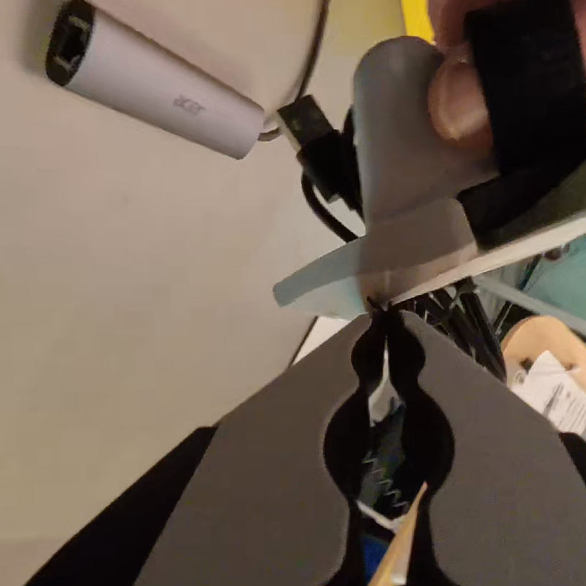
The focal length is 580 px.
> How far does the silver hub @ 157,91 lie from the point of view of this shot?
around 25.3 cm
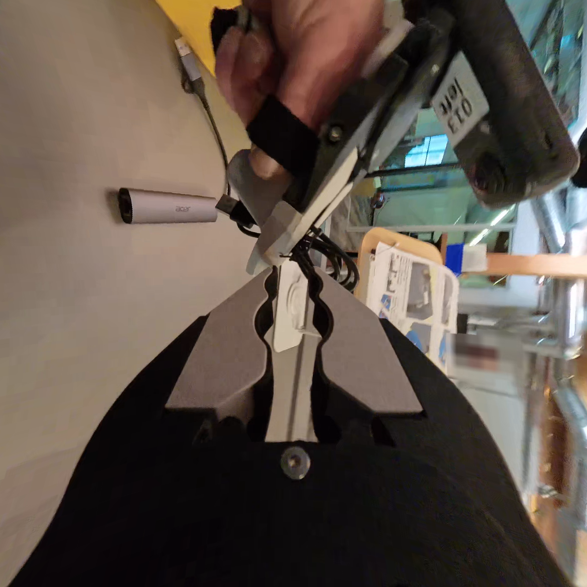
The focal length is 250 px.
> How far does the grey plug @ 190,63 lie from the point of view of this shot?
around 25.4 cm
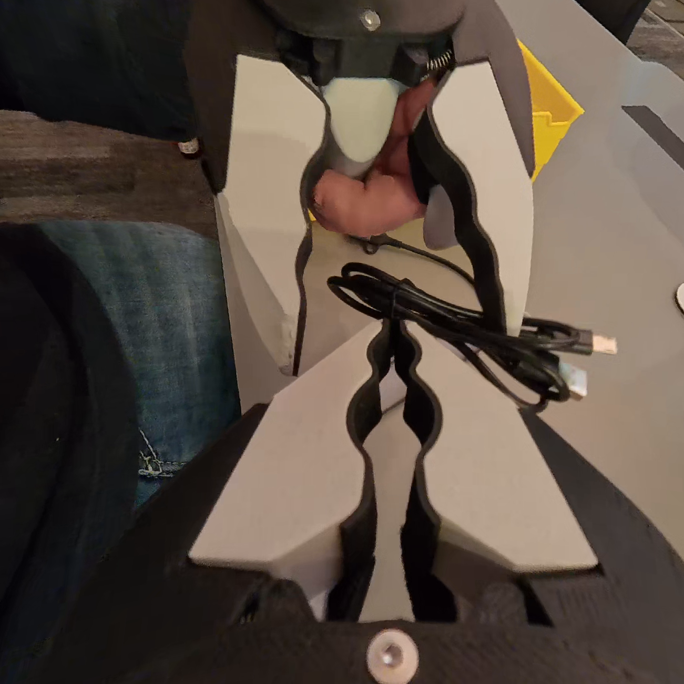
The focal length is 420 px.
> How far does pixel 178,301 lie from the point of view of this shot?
around 36.5 cm
